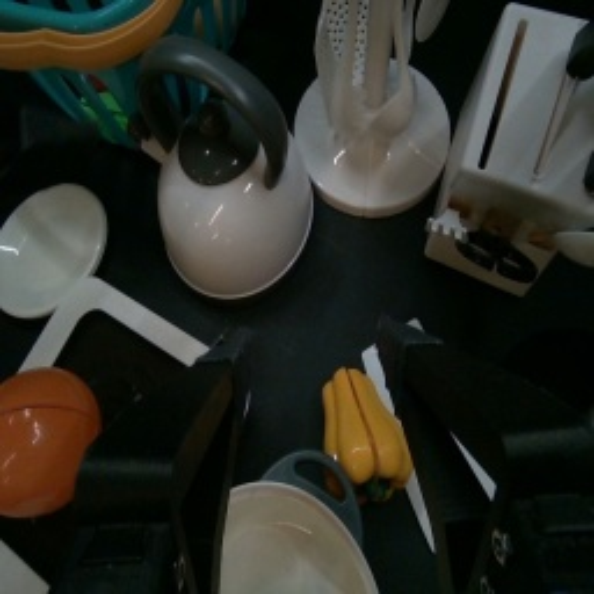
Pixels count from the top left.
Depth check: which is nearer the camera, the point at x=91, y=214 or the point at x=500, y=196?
the point at x=500, y=196
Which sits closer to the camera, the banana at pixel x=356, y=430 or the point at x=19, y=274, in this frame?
the banana at pixel x=356, y=430
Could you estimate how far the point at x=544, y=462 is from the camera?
2.8 inches
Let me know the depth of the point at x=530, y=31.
6.6 inches
